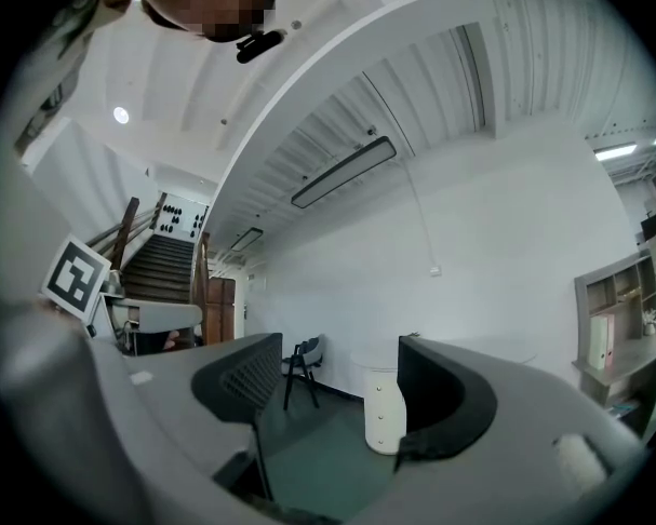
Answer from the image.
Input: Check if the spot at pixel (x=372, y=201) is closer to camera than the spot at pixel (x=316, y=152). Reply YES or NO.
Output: NO
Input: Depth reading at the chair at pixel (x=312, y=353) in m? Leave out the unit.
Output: 1.56
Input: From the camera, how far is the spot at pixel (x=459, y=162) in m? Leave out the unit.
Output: 1.07
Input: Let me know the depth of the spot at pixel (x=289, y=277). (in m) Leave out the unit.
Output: 2.59
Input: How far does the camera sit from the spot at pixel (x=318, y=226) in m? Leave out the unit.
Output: 2.29
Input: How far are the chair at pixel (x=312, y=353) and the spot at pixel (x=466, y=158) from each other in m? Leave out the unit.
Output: 2.42
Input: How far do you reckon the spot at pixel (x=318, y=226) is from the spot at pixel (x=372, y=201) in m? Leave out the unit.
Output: 0.88
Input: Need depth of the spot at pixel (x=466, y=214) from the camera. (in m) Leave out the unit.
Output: 1.03
